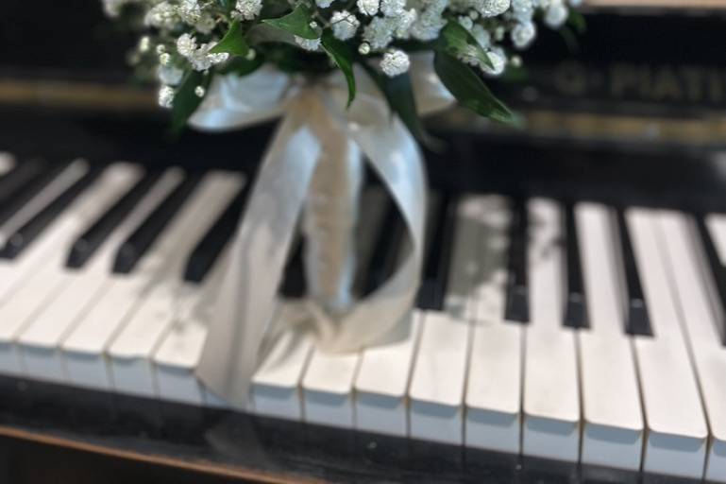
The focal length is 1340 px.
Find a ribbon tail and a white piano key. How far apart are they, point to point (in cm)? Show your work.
Ribbon tail: pixel (259, 258), depth ≈ 59.8 cm
White piano key: pixel (666, 364), depth ≈ 58.9 cm
Offset in the image plane ≈ 18.6 cm
Depth offset = 59.8 - 58.9 = 0.9 cm
Distance = √(offset in the image plane² + depth offset²) = √(18.6² + 0.9²) = 18.6 cm
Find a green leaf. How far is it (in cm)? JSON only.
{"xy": [402, 102], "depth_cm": 55.3}
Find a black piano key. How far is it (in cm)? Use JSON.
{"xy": [574, 275], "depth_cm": 63.8}
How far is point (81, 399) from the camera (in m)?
0.62
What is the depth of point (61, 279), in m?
0.66
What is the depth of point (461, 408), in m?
0.57
